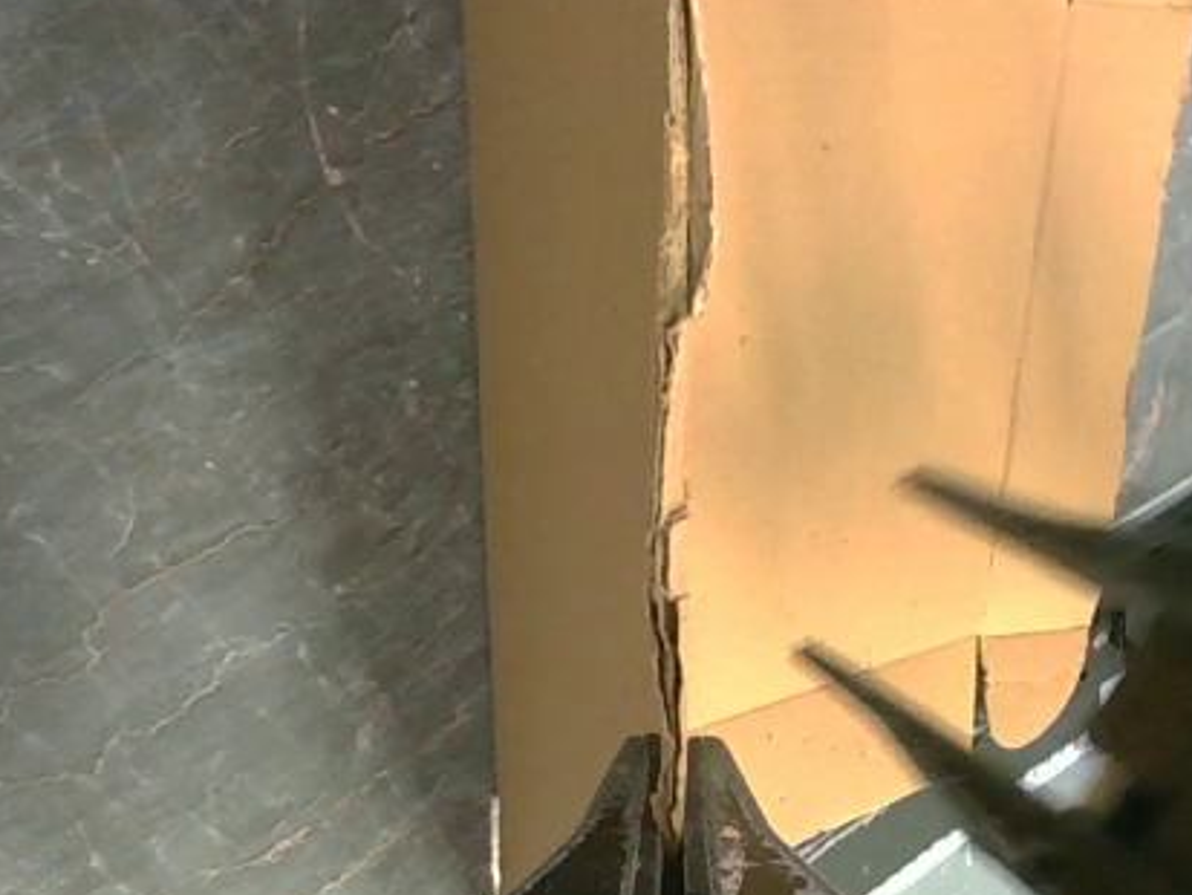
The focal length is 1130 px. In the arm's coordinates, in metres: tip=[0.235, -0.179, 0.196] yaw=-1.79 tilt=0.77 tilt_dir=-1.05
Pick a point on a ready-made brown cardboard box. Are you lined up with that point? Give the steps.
Ready-made brown cardboard box: pixel (821, 177)
Going straight down, the gripper lands at: (246, 464)
Offset right in the image ≈ 0.192 m
Offset up in the image ≈ 0.065 m
Image right, in the arm's axes = (cos(yaw), sin(yaw)) = (cos(-1.79), sin(-1.79)) = (-0.217, -0.976)
Image up, in the arm's axes = (-sin(yaw), cos(yaw)) = (0.976, -0.217)
Move = offset right × image right + offset up × image up = 0.192 × (-0.217, -0.976) + 0.065 × (0.976, -0.217) = (0.022, -0.201) m
New position = tip + move = (0.235, -0.179) + (0.022, -0.201) = (0.257, -0.380) m
Length of the move = √(0.022² + (-0.201)²) = 0.202 m
Lined up (within 0.02 m)? 0.202 ≥ 0.02, so no
